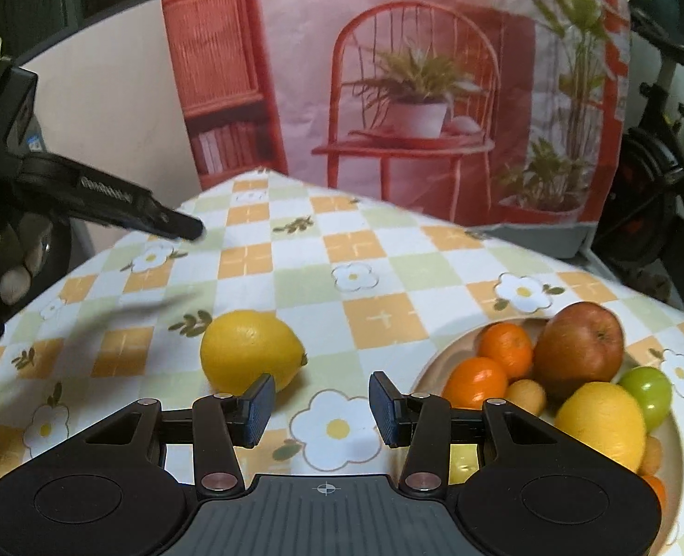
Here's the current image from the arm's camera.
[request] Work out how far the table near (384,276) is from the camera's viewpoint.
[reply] 306mm.
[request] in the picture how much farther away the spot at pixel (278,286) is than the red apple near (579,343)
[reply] 141mm.
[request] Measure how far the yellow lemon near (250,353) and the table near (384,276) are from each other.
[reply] Close to 157mm.
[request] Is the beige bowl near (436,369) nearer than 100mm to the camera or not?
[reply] Nope.
